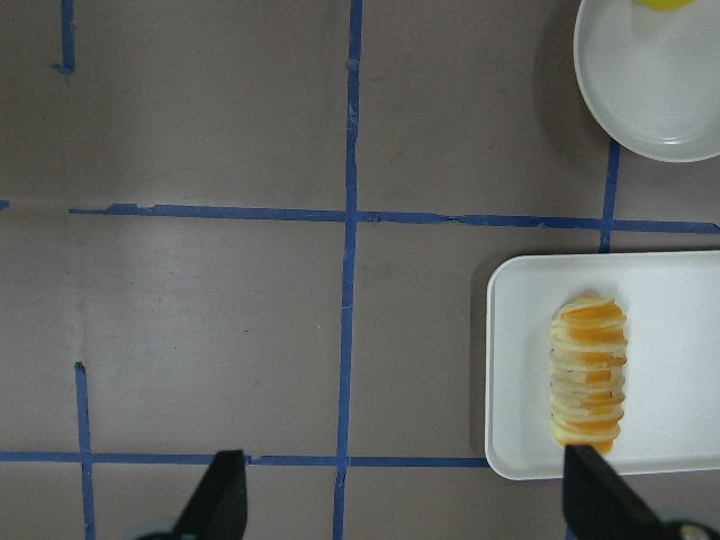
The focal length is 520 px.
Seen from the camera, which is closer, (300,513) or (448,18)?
(448,18)

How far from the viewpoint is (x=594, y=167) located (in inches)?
18.78

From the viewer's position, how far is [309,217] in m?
0.474

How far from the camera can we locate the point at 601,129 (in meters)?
0.472

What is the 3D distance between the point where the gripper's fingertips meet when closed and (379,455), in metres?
0.374

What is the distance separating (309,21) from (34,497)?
0.518m

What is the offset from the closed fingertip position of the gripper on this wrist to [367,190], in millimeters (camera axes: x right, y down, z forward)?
(-7, -129, 312)

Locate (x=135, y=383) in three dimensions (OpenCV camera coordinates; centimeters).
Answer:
(-21.3, 10.6, 49.2)

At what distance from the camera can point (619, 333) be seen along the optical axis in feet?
1.533

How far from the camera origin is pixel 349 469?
51.5 centimetres

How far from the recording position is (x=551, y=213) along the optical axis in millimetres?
482

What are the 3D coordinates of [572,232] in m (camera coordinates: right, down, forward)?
(0.195, -0.035, 0.486)

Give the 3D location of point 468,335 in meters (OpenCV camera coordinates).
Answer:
(0.101, 0.063, 0.498)

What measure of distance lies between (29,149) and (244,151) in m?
0.185

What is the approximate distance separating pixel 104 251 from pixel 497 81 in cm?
38.2

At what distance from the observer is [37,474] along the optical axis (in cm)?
50.3

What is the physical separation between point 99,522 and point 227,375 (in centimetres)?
20.1

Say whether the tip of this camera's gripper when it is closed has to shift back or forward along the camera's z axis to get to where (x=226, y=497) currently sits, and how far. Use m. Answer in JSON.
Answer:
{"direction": "back", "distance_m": 0.034}

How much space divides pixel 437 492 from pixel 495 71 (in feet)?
1.324

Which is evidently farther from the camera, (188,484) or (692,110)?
(188,484)

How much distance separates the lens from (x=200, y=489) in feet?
0.403

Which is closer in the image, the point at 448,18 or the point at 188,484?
the point at 448,18

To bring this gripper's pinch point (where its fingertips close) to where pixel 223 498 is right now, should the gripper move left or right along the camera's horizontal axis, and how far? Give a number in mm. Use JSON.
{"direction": "left", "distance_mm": 44}

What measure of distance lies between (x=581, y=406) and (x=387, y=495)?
0.674 feet

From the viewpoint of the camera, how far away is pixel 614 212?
1.590 feet
